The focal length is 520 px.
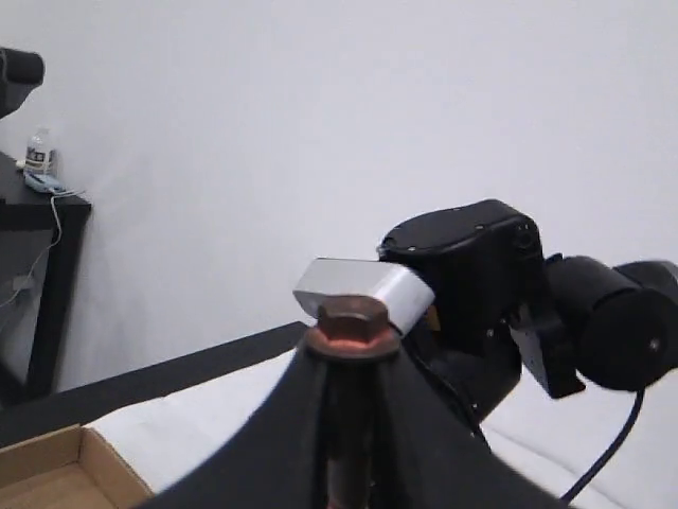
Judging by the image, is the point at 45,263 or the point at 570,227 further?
the point at 45,263

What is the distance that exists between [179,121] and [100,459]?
819 mm

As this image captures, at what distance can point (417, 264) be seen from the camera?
0.879 ft

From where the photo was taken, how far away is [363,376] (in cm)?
10.3

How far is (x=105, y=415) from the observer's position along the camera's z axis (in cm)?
63.6

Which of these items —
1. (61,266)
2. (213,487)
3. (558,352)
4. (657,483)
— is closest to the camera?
(213,487)

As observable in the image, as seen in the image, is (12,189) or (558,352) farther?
(12,189)

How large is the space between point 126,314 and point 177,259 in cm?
26.3

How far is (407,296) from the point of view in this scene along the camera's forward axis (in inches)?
9.38

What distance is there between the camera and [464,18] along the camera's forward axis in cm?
77.4

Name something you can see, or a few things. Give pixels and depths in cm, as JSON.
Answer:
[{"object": "bolt", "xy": [346, 323], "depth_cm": 10.7}]

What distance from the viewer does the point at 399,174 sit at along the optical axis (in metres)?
0.853

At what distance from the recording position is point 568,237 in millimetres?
706

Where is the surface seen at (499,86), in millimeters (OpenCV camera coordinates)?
(228, -207, 750)

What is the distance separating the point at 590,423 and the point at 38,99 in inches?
63.03

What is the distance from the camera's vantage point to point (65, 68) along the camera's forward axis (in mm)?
1444

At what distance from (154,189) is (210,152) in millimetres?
225

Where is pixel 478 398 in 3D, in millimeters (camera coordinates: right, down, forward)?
(74, 88, 280)
